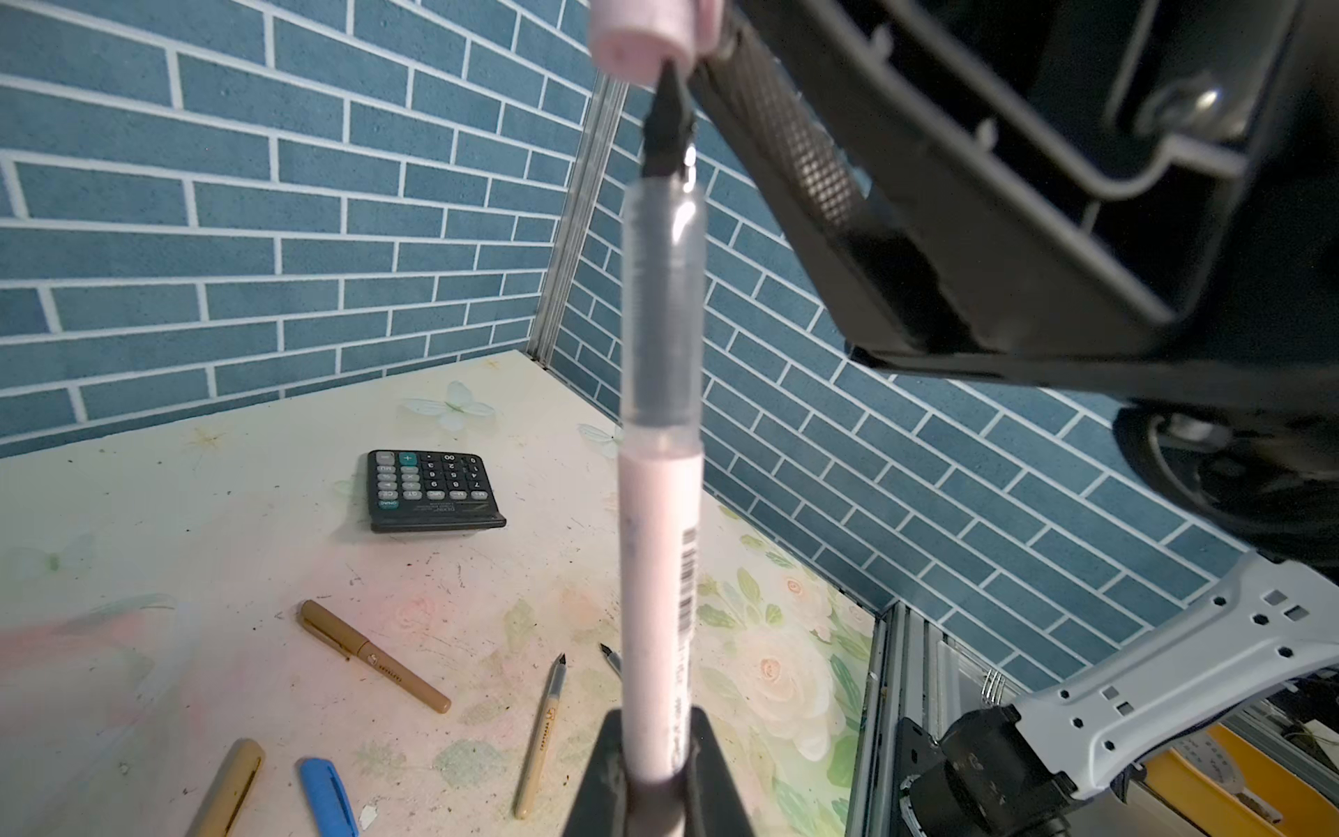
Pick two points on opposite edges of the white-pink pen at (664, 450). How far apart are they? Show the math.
Actual span ≈ 1.1 cm
Edge pixels: (619, 450), (703, 451)
Span in the image = √((703 - 619)² + (451 - 450)²) = 84 px
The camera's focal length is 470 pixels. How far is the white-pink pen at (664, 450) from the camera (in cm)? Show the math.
Distance = focal length × actual span / span in the image = 470 × 1.1 / 84 = 6.2 cm
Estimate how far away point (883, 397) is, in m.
0.64
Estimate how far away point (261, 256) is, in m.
0.45
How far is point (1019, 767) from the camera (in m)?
0.36
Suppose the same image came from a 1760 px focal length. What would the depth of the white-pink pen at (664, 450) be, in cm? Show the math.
Distance = focal length × actual span / span in the image = 1760 × 1.1 / 84 = 23.0 cm
